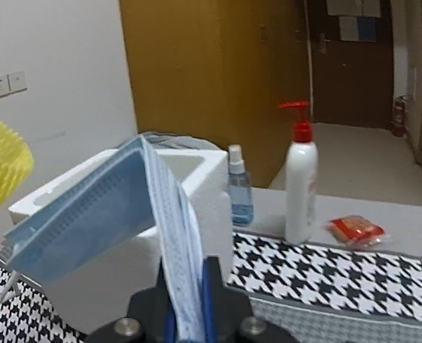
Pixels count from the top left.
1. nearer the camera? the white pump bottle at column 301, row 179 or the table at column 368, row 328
Looks like the table.
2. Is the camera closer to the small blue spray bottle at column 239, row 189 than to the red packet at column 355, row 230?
nope
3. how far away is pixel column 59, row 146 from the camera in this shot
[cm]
Maybe 133.6 centimeters.
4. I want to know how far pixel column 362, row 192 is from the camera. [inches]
83.8 inches.
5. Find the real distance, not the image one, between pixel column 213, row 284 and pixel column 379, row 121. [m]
Somewhere around 4.004 meters.
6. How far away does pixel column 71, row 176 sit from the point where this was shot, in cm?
Pixel column 71, row 176 sits about 33.5 centimeters away.
